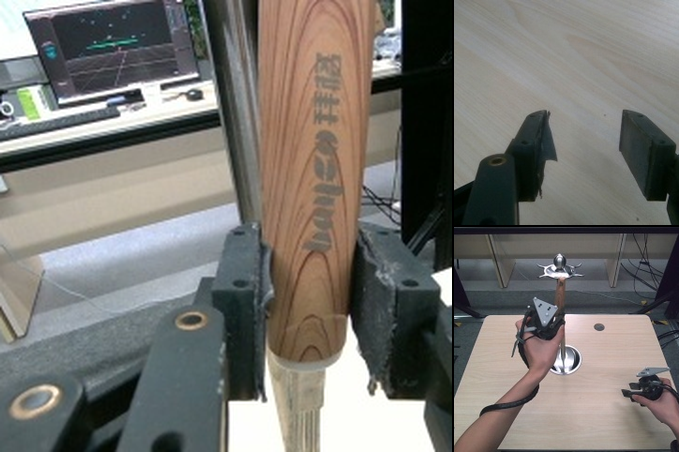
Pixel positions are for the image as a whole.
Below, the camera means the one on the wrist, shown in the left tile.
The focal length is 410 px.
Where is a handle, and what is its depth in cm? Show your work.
Pixel: (313, 142)
Opposite edges: (262, 182), (362, 182)
Span in the image = 362 - 262 = 100 px
True span ≈ 2.3 cm
Distance = focal length * true span / span in the image = 410 * 2.3 / 100 = 9.4 cm
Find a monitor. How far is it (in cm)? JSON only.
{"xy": [110, 46], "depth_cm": 152.6}
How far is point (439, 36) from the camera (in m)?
1.204
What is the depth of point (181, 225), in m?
2.190
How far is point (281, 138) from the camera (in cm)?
8.9
